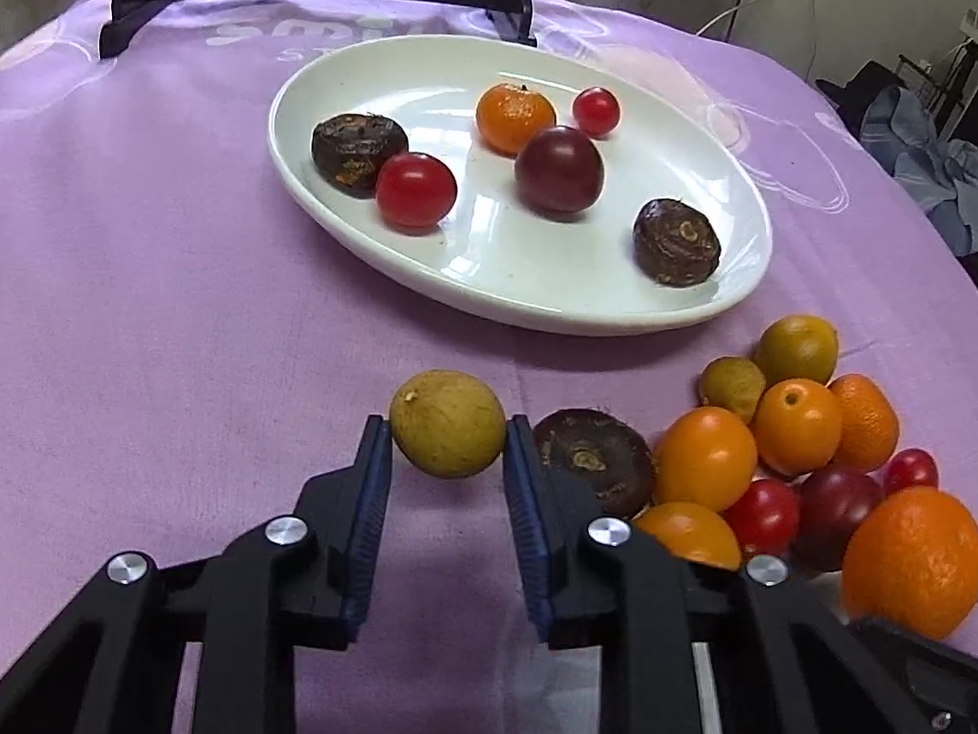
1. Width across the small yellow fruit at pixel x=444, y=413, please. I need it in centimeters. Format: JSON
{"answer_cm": 2.6}
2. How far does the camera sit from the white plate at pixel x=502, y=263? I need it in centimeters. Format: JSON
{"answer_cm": 21.5}
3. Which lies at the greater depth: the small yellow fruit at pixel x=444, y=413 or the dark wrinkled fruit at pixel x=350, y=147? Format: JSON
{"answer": "dark wrinkled fruit"}
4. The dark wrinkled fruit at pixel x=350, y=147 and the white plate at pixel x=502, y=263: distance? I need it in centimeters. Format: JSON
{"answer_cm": 8.1}
